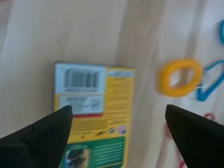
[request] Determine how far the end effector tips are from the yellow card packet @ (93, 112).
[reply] approx. 29 mm
